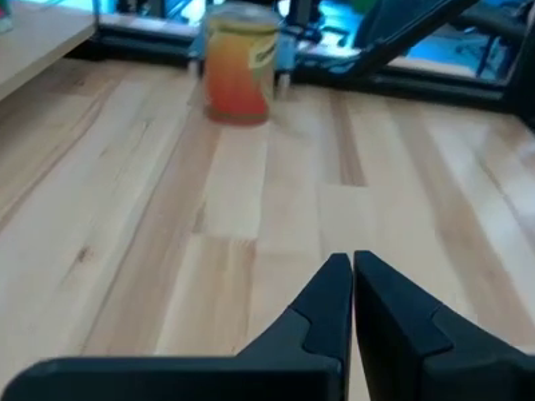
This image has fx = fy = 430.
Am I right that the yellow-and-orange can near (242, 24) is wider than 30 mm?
yes
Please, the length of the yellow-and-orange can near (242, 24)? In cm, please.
10.6 cm
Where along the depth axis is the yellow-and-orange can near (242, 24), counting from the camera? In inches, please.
14.6 in
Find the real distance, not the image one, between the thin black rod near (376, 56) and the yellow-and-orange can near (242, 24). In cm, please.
20.9 cm
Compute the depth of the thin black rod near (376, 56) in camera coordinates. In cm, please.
52.6 cm
